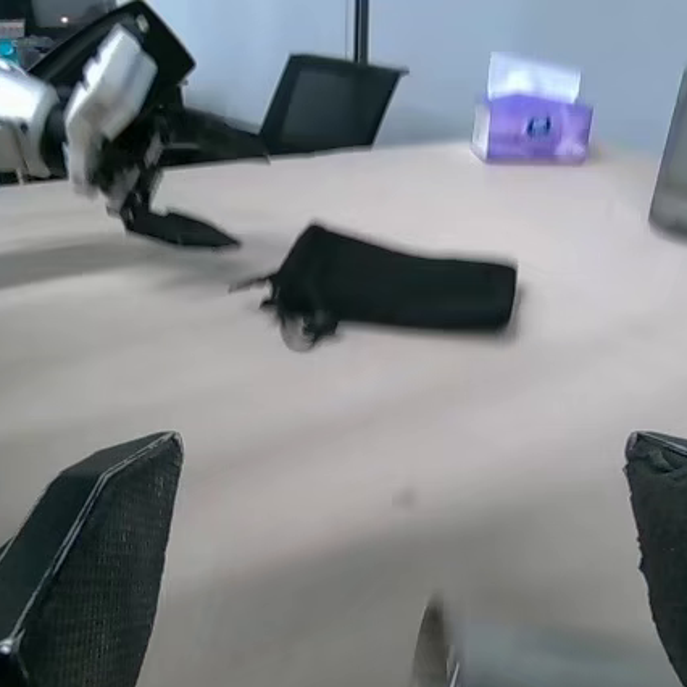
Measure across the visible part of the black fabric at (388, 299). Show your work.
Physical size ≈ 14.6 cm
Edges: (271, 276), (506, 323)
Size in the image = √((506 − 271)² + (323 − 276)²) = 240 px
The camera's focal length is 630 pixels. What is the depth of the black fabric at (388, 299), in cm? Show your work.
Depth = focal length × physical size ÷ size in the image = 630 × 14.6 ÷ 240 = 38.3 cm
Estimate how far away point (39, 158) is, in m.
0.387
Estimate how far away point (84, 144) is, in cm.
36.6
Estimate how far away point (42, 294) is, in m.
0.407
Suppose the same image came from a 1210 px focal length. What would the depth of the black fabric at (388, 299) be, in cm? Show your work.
Depth = focal length × physical size ÷ size in the image = 1210 × 14.6 ÷ 240 = 73.6 cm
